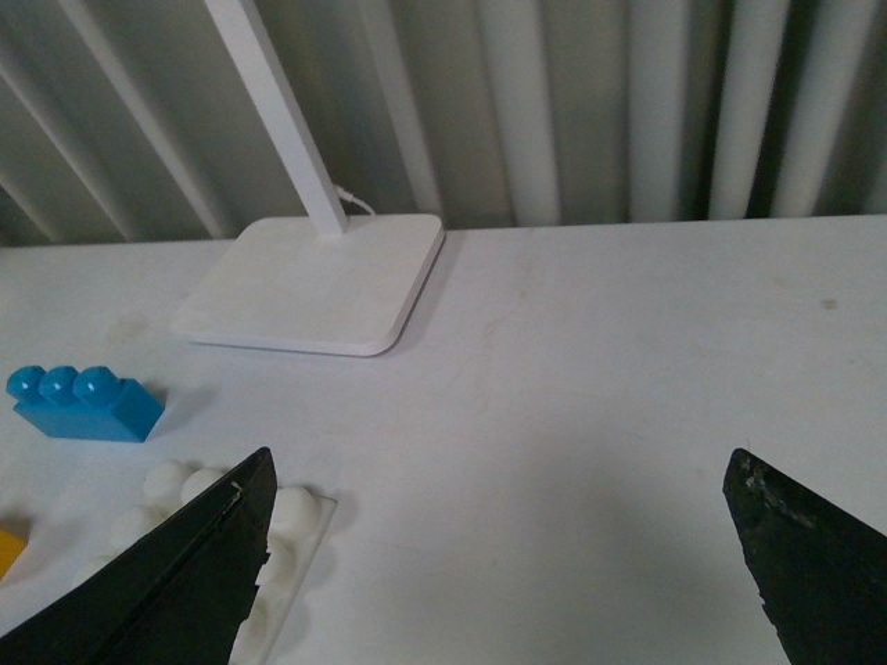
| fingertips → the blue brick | 413 millimeters |
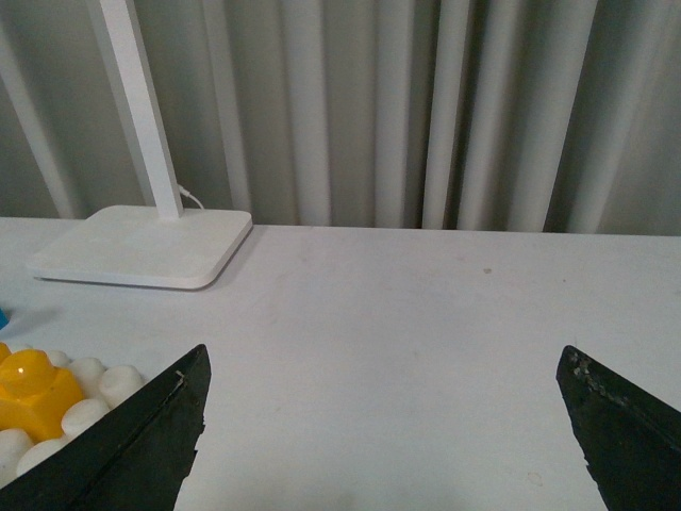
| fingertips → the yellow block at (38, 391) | 263 millimeters |
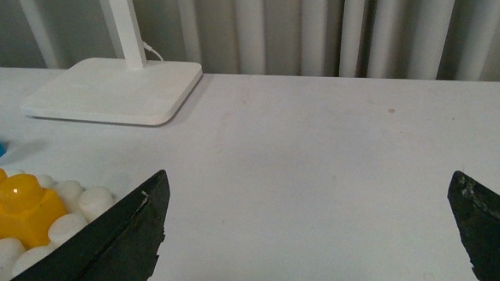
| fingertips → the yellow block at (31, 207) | 262 millimeters |
